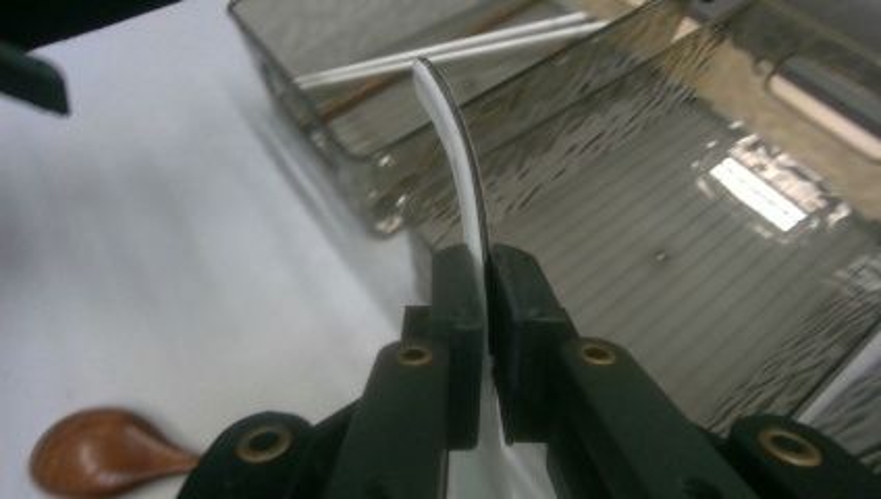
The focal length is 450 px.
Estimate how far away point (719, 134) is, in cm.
31.3
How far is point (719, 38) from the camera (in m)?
0.281
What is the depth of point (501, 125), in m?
0.248
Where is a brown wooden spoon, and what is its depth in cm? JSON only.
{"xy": [102, 452], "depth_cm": 20.8}
